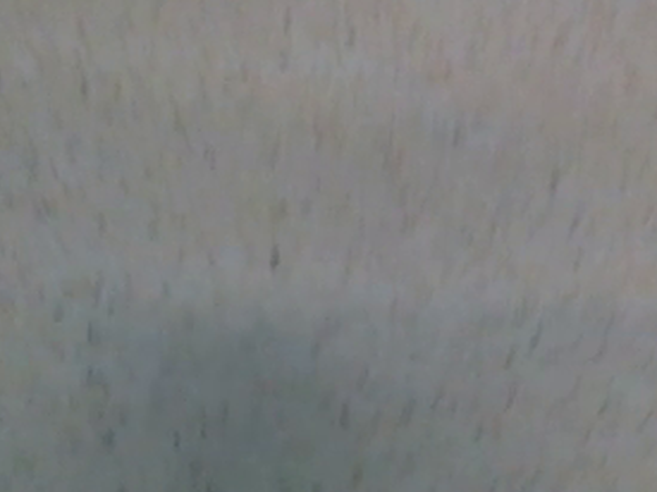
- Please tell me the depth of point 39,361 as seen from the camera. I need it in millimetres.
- 267 millimetres
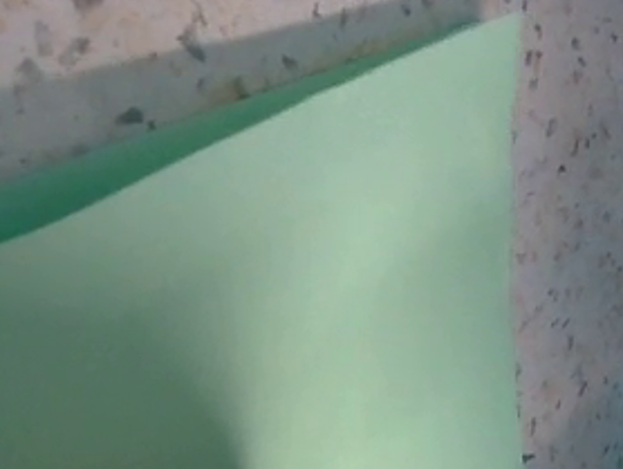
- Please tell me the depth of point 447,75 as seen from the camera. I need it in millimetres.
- 116 millimetres
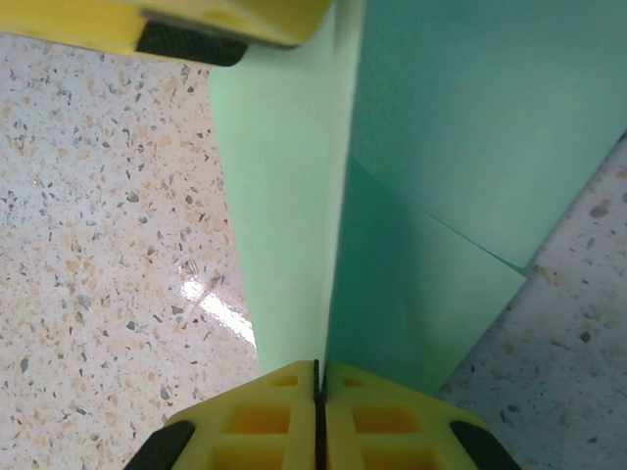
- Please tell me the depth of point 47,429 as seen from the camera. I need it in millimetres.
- 129 millimetres
